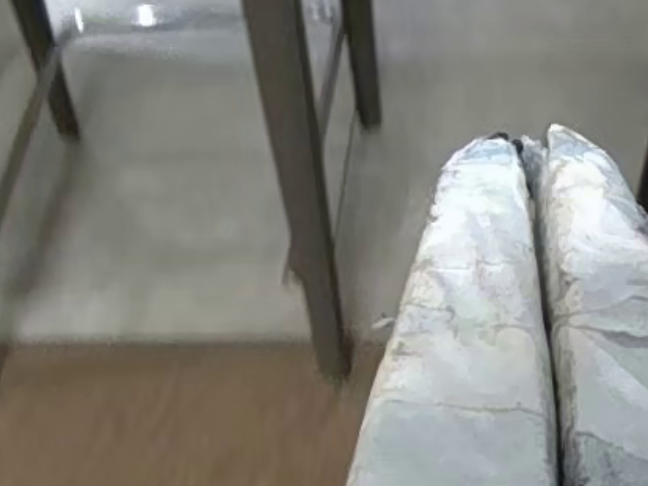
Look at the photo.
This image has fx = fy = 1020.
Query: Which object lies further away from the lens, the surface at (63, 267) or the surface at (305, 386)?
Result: surface at (63, 267)
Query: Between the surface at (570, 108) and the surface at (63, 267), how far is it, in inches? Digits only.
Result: 25.2
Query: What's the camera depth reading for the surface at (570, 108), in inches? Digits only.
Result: 50.0
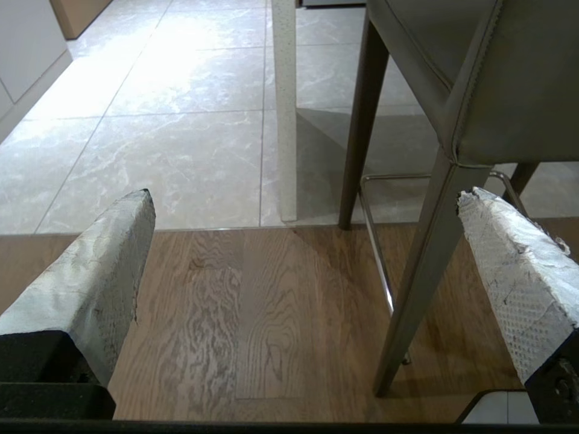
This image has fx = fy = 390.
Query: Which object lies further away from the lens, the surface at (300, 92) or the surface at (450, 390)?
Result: surface at (300, 92)
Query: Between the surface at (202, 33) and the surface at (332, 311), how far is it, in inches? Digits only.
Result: 67.5
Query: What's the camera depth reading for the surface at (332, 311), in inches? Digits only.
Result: 33.3
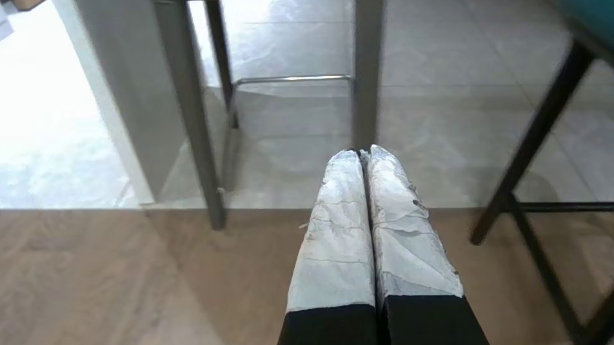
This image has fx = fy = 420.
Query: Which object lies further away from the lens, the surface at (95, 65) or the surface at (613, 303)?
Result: surface at (95, 65)
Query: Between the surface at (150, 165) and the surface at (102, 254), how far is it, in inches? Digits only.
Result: 9.2
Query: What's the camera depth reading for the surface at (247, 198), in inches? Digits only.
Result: 41.8
